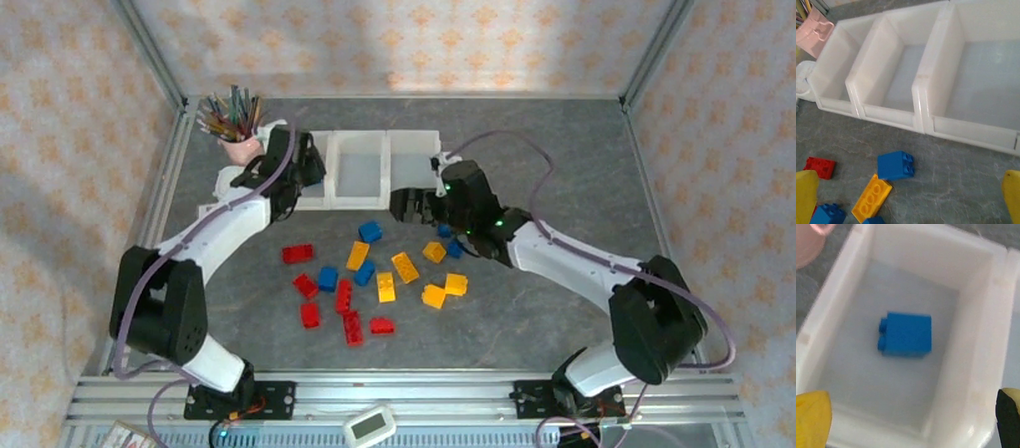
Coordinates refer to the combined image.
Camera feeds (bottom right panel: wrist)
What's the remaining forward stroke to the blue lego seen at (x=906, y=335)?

The remaining forward travel before the fingers are even with the blue lego seen at (x=906, y=335) is 116 millimetres.

